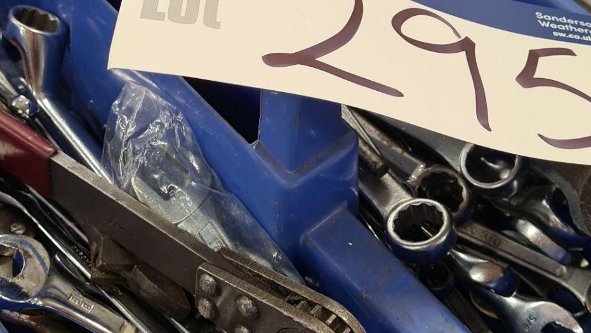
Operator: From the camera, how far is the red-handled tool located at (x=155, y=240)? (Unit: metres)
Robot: 0.468 metres
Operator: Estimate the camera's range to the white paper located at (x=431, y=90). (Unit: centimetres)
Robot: 44.0 centimetres
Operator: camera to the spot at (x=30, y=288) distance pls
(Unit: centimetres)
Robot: 48.8 centimetres
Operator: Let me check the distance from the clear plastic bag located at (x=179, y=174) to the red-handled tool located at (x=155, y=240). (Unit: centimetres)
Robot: 5.8 centimetres
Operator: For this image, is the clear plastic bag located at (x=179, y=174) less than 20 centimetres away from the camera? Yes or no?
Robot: no
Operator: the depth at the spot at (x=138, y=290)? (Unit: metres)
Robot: 0.486 metres
